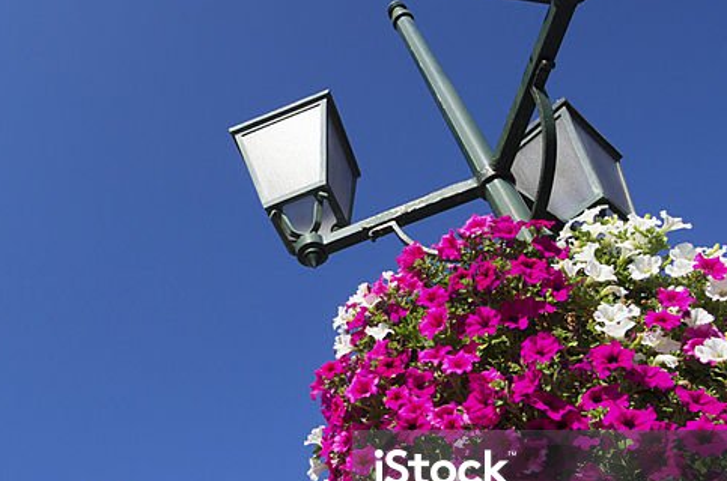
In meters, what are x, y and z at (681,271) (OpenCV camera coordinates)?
(1.36, 0.16, 3.76)

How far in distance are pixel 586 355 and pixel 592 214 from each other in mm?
873

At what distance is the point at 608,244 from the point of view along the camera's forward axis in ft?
12.9

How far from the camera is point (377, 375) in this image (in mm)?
3746

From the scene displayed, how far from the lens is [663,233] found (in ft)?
13.0

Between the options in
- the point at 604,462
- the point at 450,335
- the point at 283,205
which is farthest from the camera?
the point at 283,205

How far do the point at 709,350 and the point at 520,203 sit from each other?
122cm

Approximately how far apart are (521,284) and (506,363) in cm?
36

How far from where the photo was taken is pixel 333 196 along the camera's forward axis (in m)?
4.51

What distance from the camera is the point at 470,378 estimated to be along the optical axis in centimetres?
344

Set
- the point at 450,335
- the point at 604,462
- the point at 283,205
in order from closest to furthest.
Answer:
the point at 604,462 < the point at 450,335 < the point at 283,205

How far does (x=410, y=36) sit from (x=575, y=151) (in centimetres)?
120

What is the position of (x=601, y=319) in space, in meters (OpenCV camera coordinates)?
(0.96, 0.35, 3.46)

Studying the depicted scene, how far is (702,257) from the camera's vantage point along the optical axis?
3849 mm

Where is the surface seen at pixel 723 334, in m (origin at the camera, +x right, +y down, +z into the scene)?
(1.45, 0.41, 3.52)

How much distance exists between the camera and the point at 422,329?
12.0 feet

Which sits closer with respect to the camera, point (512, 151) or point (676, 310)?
point (676, 310)

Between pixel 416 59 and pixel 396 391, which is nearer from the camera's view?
pixel 396 391

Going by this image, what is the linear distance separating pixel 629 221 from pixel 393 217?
3.75 ft

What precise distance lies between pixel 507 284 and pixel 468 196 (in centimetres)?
90

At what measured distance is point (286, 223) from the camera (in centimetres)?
454

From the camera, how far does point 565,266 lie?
3746 millimetres

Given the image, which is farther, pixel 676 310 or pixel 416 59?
pixel 416 59
